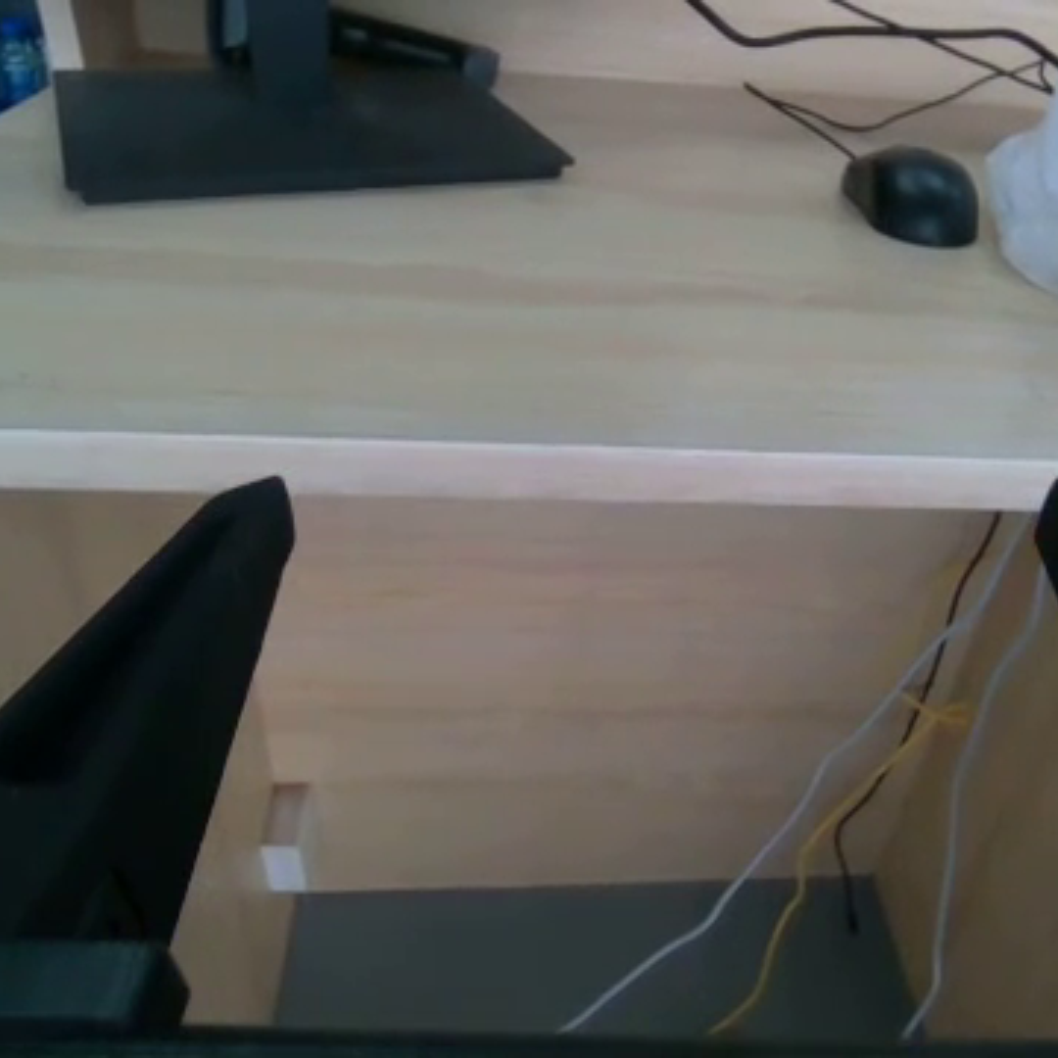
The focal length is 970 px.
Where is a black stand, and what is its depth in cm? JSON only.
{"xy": [295, 133], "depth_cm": 45.4}
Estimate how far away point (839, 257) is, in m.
0.417
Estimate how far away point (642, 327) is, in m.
0.339
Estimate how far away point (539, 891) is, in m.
1.173
